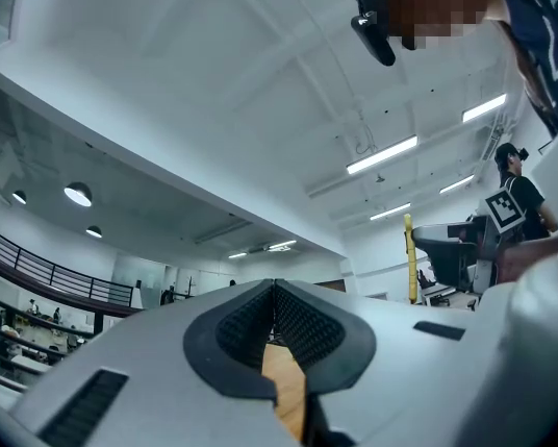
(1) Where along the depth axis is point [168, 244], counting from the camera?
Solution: about 5.72 meters
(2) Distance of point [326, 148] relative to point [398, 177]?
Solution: about 2.39 meters
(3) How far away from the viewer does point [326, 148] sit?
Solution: about 2.95 meters
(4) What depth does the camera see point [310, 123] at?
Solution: about 2.45 meters
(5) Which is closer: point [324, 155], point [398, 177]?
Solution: point [324, 155]
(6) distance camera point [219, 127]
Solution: about 1.90 meters
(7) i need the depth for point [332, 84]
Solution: about 1.82 meters
